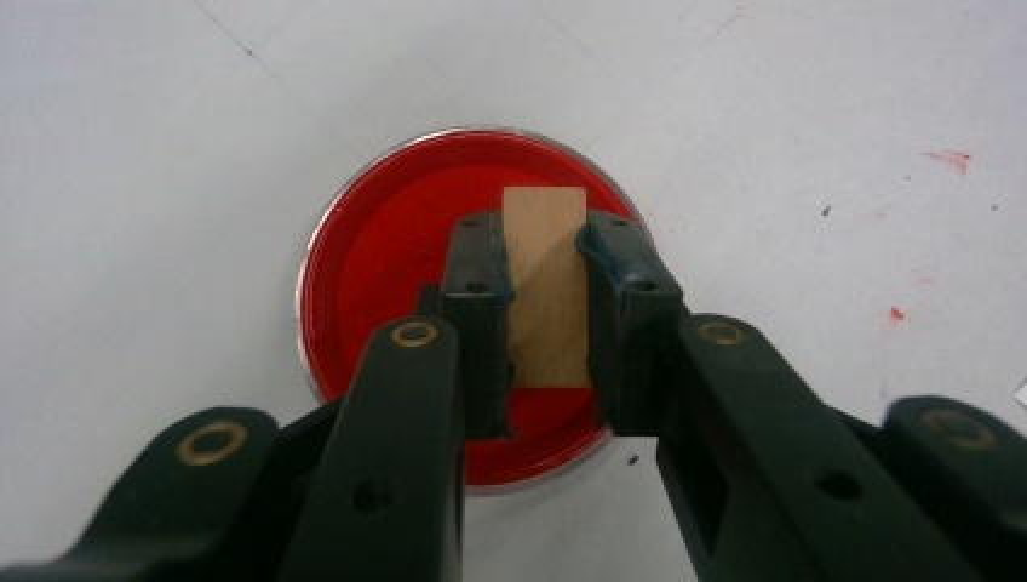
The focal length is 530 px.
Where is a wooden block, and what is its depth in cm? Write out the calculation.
Location: (543, 212)
Opposite edges: (543, 187), (548, 385)
Size in pixels = sqrt((548 - 543)**2 + (385 - 187)**2) = 198 px
True size ~ 3.8 cm
Depth = focal length * true size / size in pixels = 530 * 3.8 / 198 = 10.2 cm
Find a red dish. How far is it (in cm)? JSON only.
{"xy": [439, 178], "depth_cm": 11.6}
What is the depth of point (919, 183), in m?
0.13
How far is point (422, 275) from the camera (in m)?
0.11
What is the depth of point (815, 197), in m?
0.13
